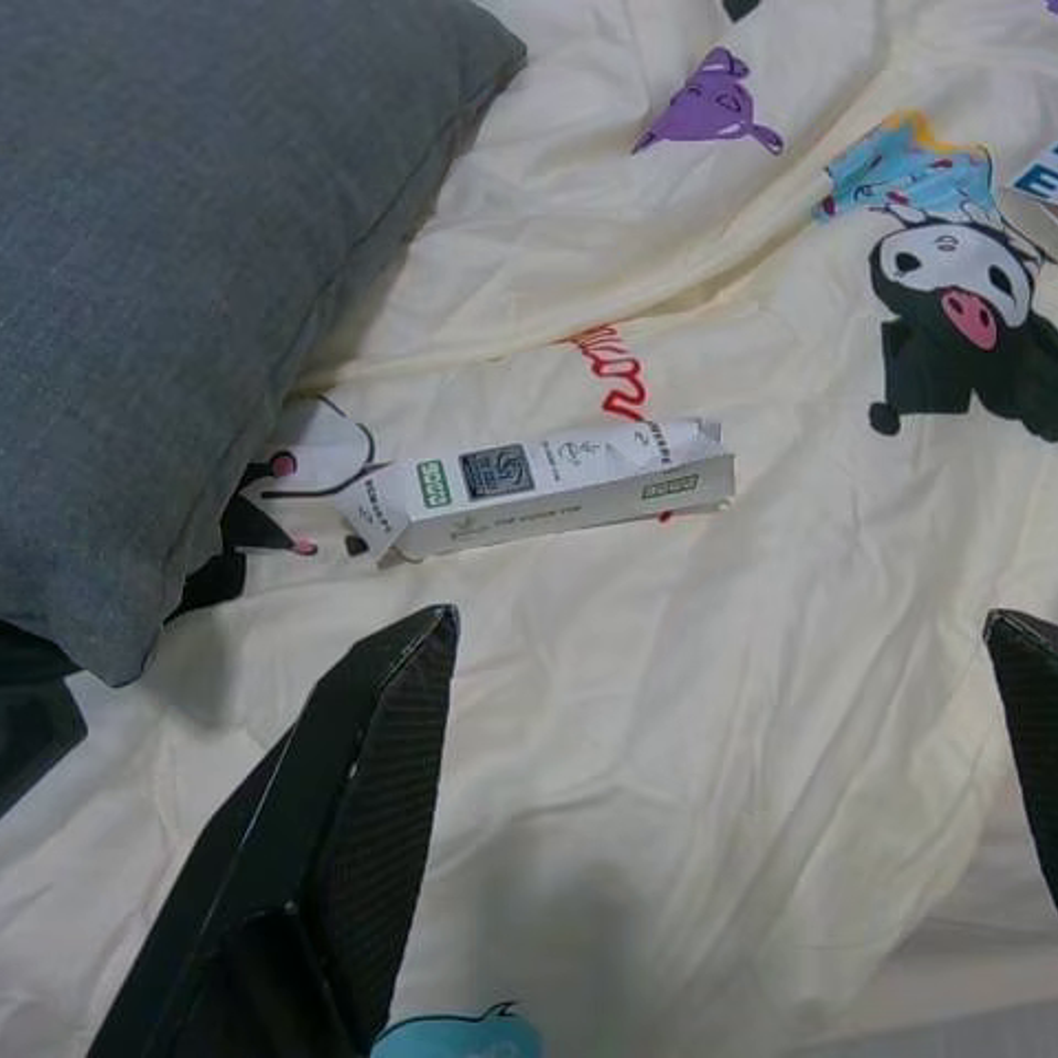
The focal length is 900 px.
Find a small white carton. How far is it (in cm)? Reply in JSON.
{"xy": [596, 474], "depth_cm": 33.6}
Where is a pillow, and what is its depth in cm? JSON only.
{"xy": [179, 177], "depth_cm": 28.9}
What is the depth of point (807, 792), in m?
0.332
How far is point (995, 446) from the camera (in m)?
0.451
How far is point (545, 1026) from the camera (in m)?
0.310
